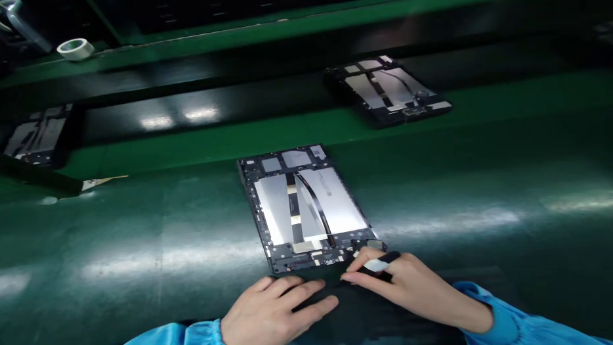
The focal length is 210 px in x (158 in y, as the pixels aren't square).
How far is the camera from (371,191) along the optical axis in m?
0.37

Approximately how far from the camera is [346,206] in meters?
0.33

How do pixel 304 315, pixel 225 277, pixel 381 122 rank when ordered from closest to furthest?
pixel 304 315 < pixel 225 277 < pixel 381 122

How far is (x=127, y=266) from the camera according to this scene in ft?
0.85

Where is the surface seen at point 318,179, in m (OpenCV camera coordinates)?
(0.016, 0.014, 0.352)

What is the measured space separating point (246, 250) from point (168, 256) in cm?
12.3

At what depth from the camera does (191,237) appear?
0.972 ft

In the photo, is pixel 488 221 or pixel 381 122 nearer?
pixel 488 221

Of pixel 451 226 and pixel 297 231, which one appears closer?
pixel 297 231

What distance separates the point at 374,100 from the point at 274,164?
27.4 cm

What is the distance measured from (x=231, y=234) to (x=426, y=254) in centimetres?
27.9

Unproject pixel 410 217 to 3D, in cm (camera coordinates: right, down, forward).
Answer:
(15.1, 9.1, 35.5)

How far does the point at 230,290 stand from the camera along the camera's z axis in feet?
0.86

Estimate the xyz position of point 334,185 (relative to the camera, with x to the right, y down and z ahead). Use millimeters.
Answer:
(41, 28, 347)

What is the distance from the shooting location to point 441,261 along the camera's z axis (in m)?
0.32

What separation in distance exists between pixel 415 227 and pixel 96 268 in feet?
1.64

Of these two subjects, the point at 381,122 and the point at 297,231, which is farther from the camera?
the point at 381,122

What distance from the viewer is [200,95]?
2.061ft

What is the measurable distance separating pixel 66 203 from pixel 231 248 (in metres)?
0.34

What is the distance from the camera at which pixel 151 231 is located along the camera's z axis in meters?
0.29

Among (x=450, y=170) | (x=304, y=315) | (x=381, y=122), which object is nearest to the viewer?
(x=304, y=315)

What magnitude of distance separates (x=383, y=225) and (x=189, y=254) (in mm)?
302

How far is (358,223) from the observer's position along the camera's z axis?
0.31 metres
